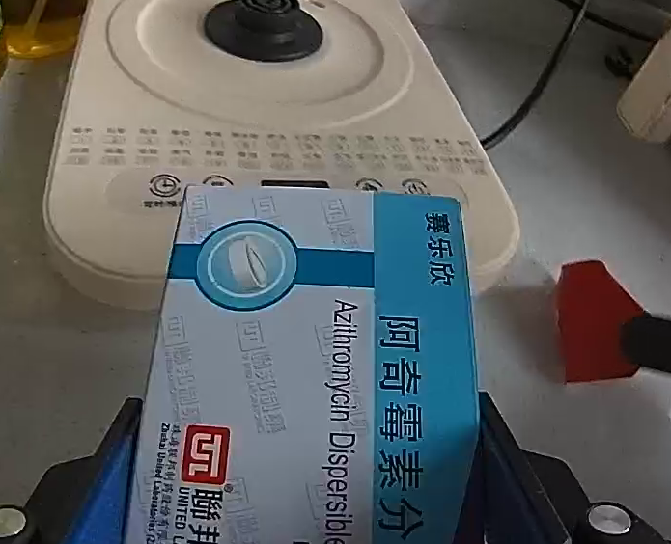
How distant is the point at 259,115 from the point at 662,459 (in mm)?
209

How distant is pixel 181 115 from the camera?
0.699ft

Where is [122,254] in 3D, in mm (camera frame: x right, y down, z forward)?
(-63, -5, 168)

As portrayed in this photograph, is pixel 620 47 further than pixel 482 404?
Yes

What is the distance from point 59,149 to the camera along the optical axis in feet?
0.612

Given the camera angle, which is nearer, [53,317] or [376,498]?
[376,498]

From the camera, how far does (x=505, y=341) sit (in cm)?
21.7

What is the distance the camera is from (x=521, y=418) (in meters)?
0.198

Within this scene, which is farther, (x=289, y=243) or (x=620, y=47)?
(x=620, y=47)

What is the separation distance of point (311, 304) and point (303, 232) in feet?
0.056

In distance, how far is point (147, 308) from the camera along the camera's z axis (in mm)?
172

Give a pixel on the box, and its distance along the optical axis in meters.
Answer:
(315, 440), 0.104 meters

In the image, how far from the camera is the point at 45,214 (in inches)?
6.68

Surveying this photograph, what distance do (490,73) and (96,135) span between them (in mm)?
245

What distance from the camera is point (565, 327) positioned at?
216 mm

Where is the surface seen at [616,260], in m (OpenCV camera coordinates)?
(0.136, -0.005, 0.264)

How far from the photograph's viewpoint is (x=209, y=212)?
12.8 cm

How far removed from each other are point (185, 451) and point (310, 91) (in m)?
0.176
